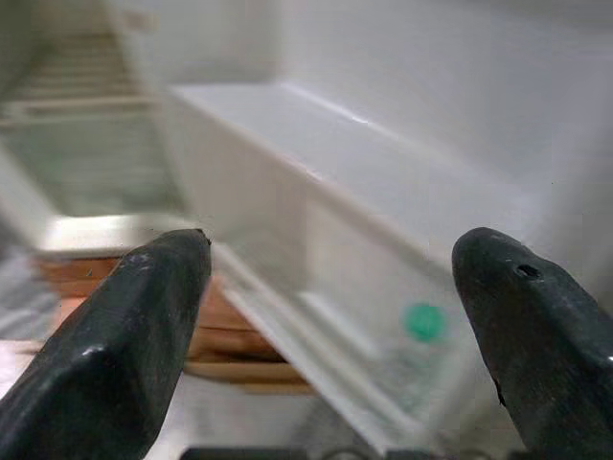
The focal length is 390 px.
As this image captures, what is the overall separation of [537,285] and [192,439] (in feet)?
2.77

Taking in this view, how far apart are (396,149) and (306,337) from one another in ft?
1.07

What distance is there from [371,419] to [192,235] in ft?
1.44

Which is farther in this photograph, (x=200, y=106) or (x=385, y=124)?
(x=200, y=106)

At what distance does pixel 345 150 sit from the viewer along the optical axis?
0.30 metres

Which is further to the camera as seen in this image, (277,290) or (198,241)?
(277,290)

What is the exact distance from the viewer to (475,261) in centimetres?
9.2

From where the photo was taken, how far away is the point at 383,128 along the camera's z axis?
28.9 centimetres

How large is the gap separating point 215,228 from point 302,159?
25.6cm

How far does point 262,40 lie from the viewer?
0.34 metres

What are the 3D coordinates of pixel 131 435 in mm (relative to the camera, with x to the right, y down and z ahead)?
(-30, 35, 65)

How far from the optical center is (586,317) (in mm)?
62

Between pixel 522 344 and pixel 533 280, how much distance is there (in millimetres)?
12

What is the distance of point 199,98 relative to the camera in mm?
366

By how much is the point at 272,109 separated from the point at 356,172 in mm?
112

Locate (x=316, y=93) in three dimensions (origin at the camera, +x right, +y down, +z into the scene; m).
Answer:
(0.007, -0.115, 0.325)

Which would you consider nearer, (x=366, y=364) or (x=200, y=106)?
(x=200, y=106)

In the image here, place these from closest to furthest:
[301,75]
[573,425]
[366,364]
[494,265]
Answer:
[573,425] → [494,265] → [301,75] → [366,364]

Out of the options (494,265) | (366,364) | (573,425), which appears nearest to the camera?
(573,425)

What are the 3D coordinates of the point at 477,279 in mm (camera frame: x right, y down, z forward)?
(40, 12, 91)

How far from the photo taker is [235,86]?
0.37m

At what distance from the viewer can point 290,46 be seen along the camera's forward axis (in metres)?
0.32

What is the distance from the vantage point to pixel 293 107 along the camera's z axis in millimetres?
342
